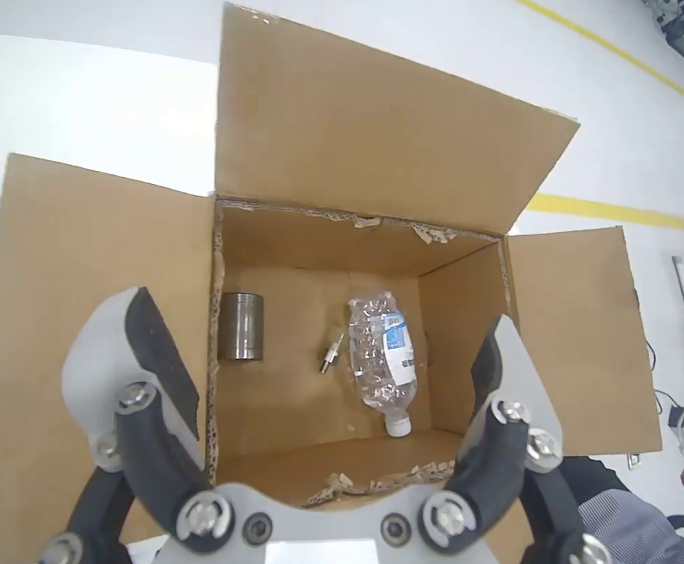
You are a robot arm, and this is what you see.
In this image, is the open cardboard box at (x=364, y=127) over 0.1 m away from the camera?

Yep.

If I'm looking through this camera, how far away is point (x=497, y=247)? Roughly is fine. Use a full sentence.

The distance from the camera to point (x=497, y=247) is 0.37 m.

Compute the depth of the steel cylinder at (x=241, y=326) in camera coordinates. Roughly is fine. Use a full sentence.

The photo places the steel cylinder at (x=241, y=326) at a depth of 0.35 m.

Of the small metal fitting at (x=329, y=355) and point (x=346, y=134), which has the smaller depth? Use a full sentence.

Of the small metal fitting at (x=329, y=355) and point (x=346, y=134), the lower depth value goes to point (x=346, y=134).

Give me the depth of point (x=542, y=11). Roughly is fine. Use a full sentence.

The distance between the lens and point (x=542, y=11) is 2.27 m.

